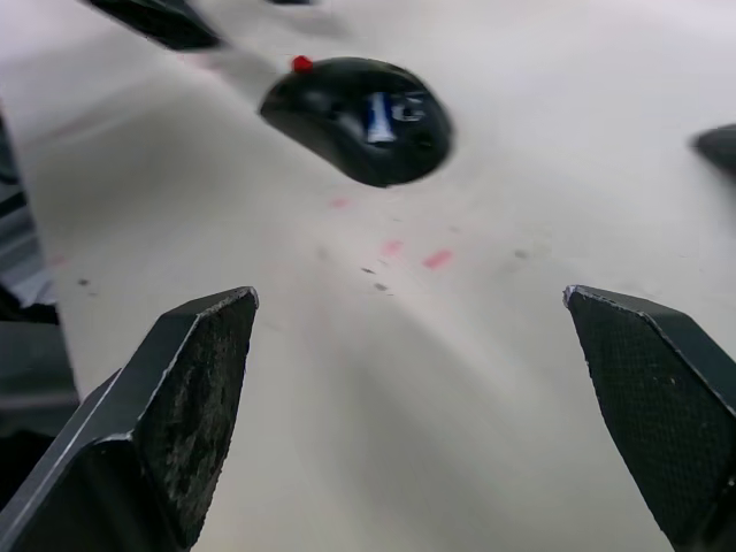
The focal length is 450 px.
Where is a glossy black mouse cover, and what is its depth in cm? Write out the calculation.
Pixel: (363, 114)
Opposite edges: (332, 162), (396, 66)
Apparent size = √((396 − 332)² + (162 − 66)²) = 115 px
True size ≈ 6.1 cm
Distance = focal length × true size / apparent size = 450 × 6.1 / 115 = 23.9 cm
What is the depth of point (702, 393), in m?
0.06
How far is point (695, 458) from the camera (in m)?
0.06
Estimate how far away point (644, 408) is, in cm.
7.3
